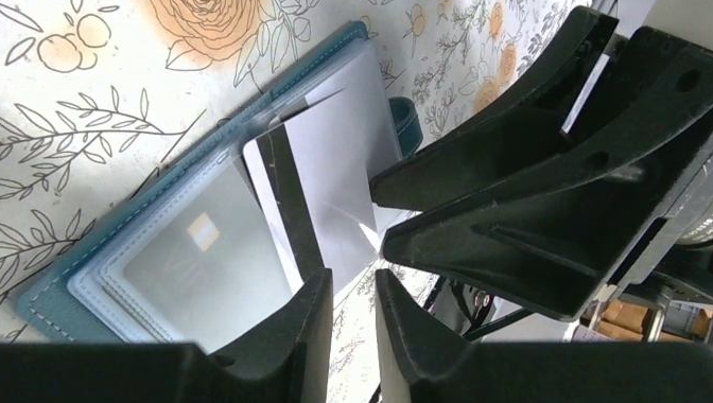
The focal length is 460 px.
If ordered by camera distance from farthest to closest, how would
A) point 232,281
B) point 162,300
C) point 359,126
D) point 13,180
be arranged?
point 359,126
point 232,281
point 162,300
point 13,180

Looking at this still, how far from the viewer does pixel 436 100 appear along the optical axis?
0.859 ft

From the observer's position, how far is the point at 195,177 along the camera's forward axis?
141 millimetres

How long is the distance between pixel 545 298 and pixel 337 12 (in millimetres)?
141

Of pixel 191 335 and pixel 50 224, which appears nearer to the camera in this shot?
pixel 50 224

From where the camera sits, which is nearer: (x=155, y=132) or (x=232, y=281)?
(x=155, y=132)

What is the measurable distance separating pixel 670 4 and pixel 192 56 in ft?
0.579

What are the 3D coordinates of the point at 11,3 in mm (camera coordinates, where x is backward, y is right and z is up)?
(-106, -79, 45)

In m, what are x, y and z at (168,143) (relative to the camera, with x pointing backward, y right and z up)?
(-0.143, -0.059, 0.018)

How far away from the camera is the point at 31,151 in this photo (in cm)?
11.5

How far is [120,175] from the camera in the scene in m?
0.133

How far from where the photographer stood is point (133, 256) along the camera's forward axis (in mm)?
126

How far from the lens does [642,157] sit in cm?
14.7

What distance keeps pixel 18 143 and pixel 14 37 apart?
0.025m

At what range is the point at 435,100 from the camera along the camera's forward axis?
10.31 inches

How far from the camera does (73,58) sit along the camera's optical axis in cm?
11.8

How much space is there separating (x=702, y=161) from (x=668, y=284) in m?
0.186

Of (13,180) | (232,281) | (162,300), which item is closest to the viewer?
(13,180)

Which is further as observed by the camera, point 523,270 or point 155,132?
point 523,270

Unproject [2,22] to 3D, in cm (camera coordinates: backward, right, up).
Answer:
(-10.5, -8.1, 4.1)

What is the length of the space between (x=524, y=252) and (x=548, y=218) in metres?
0.017

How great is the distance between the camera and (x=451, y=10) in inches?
9.99
